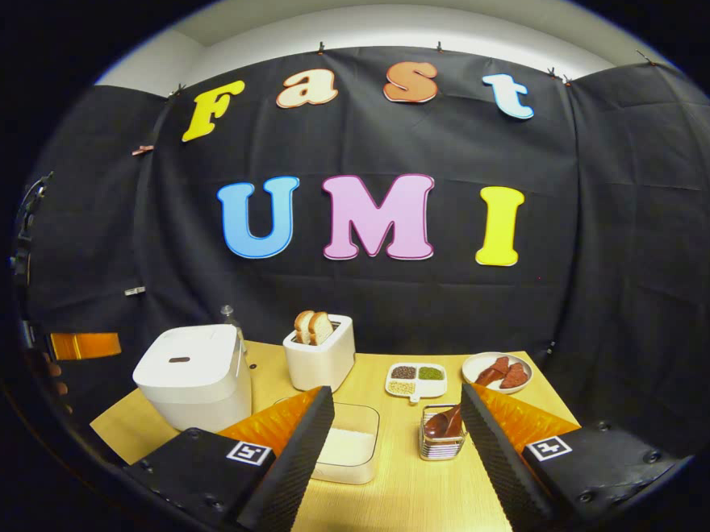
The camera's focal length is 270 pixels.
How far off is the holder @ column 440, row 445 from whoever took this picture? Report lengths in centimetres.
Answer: 30.5 cm
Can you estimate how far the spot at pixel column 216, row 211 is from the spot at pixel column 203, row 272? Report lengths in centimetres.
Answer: 25.7 cm
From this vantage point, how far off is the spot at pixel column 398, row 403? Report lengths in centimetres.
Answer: 51.8 cm
